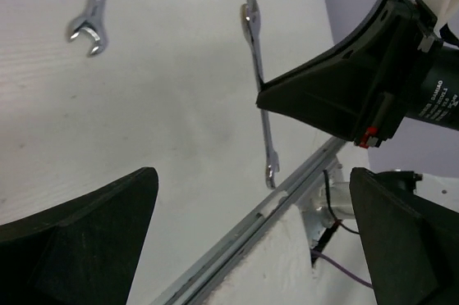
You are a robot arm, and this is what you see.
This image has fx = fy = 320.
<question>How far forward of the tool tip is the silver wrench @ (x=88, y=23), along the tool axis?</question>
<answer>About 151 mm, forward only.</answer>
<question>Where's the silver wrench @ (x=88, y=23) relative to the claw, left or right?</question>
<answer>Going by the photo, left.</answer>
